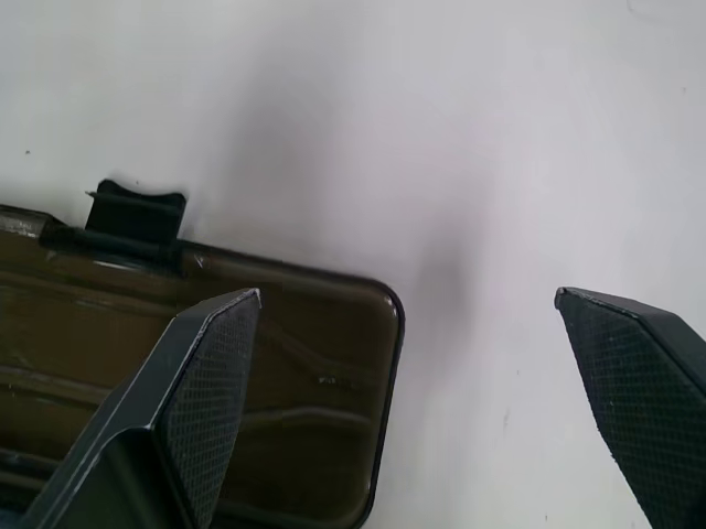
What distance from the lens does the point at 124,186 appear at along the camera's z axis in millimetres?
156

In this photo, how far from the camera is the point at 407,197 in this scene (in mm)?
160

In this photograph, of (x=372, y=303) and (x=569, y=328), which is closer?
(x=569, y=328)

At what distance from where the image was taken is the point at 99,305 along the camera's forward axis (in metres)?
0.144

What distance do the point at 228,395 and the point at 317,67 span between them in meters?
0.139

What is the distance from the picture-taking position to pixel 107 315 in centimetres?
14.3

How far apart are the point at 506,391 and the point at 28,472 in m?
0.153

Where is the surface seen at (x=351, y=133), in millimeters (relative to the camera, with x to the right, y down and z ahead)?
(1, -50, 166)

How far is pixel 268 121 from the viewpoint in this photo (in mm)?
165

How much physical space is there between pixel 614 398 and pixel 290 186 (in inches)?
4.66

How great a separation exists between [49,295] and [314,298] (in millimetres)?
90

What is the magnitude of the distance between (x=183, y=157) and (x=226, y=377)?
10.8cm

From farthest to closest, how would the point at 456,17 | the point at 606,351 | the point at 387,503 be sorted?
the point at 456,17 > the point at 387,503 > the point at 606,351

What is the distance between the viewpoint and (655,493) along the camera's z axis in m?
0.068

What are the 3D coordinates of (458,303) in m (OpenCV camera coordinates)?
(0.038, 0.014, 0.151)

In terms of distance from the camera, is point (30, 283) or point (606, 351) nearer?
point (606, 351)

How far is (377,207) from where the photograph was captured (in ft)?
0.520

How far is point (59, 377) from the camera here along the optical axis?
14.0 centimetres

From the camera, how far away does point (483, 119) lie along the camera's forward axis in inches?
6.66

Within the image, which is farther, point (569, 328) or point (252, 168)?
point (252, 168)

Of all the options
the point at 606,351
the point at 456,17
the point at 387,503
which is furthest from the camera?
the point at 456,17

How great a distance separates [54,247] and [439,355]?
0.136 m

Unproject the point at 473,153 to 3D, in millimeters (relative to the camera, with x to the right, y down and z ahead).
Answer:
(47, -42, 166)
